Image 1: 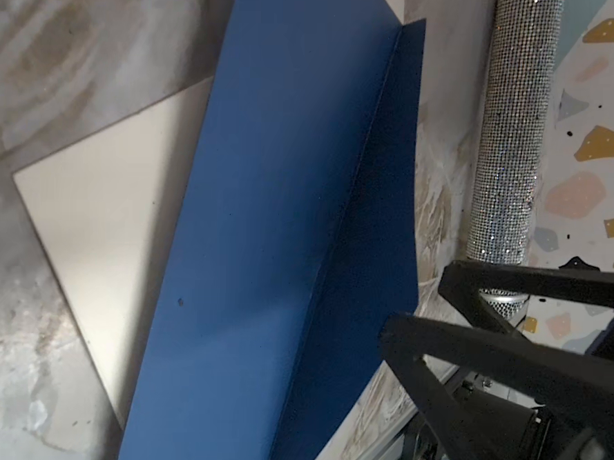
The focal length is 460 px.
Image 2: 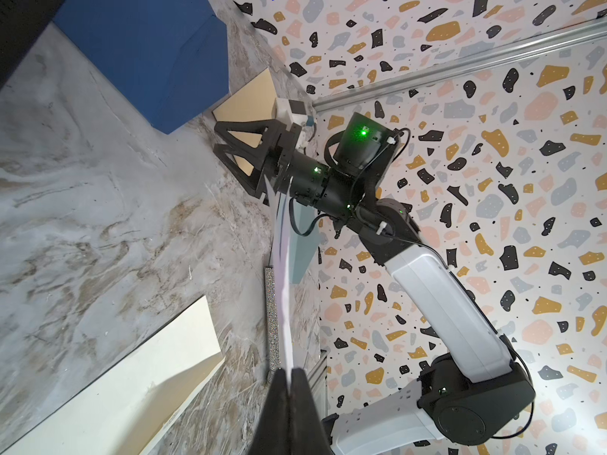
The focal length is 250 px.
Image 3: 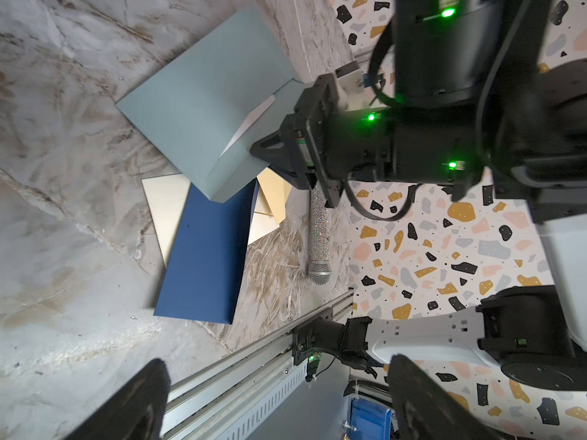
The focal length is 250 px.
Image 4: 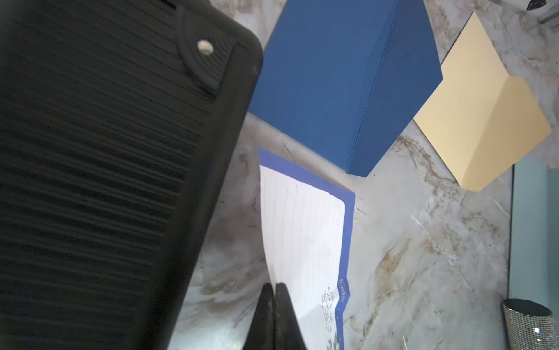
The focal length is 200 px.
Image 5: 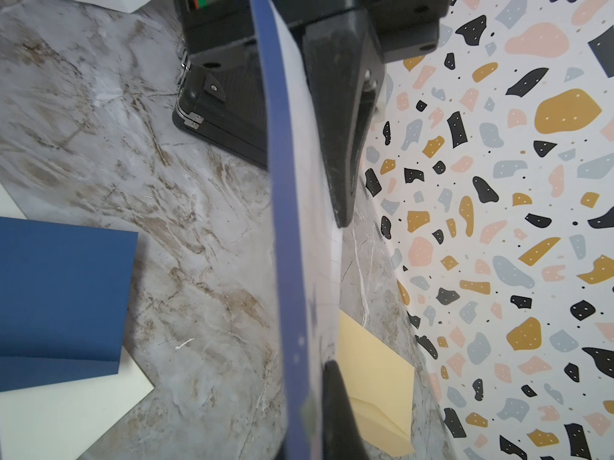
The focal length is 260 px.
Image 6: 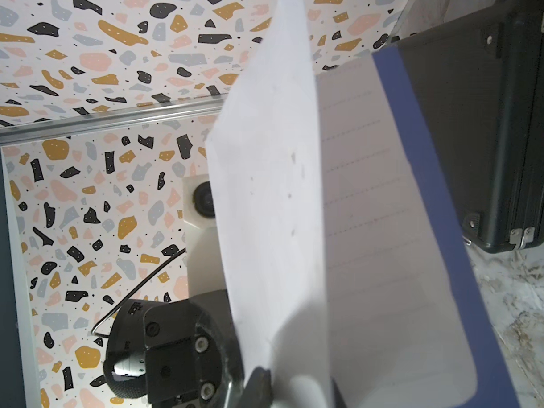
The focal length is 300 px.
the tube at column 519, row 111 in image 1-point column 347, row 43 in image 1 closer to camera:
Point column 347, row 43 in image 1
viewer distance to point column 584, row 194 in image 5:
332 millimetres
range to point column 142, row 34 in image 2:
276 millimetres
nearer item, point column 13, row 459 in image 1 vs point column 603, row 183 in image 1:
Point column 13, row 459 in image 1
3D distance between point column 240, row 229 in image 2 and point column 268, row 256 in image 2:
100 millimetres
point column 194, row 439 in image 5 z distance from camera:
247 millimetres
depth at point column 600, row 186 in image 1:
688 millimetres
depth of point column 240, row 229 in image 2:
423 millimetres
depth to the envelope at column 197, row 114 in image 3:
252 millimetres
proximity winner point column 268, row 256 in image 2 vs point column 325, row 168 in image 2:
Point column 325, row 168 in image 2
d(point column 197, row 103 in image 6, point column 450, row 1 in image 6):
568 millimetres
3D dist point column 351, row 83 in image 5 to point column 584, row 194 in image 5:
445 millimetres
